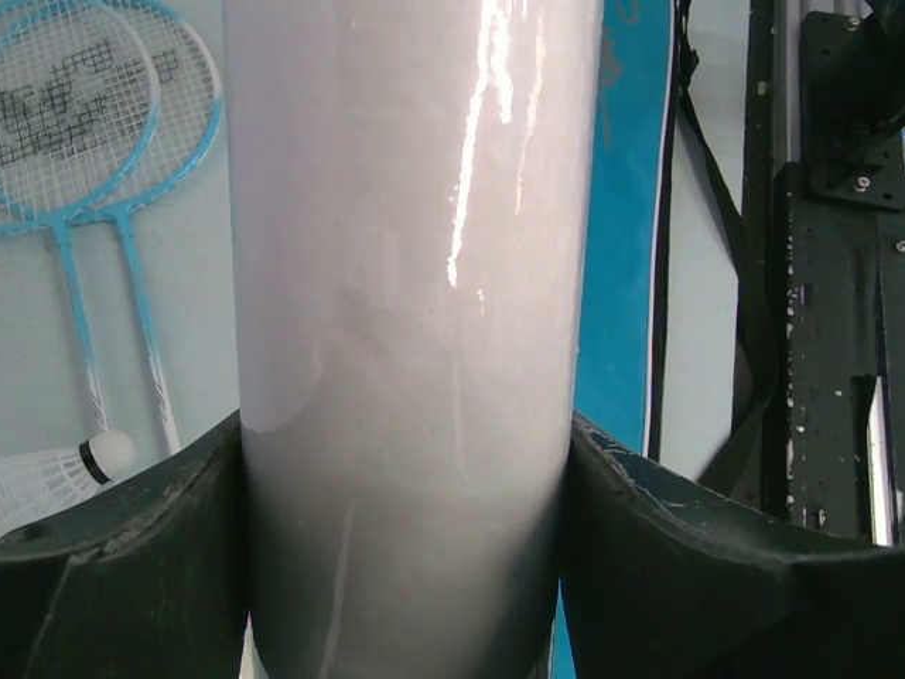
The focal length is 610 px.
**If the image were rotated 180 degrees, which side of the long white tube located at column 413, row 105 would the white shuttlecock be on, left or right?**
Right.

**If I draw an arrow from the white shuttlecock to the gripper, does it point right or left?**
Right.

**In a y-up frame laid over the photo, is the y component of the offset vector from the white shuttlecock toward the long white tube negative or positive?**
Positive.

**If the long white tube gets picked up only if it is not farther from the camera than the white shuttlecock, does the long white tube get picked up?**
Yes.

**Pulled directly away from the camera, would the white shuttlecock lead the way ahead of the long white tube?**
Yes.

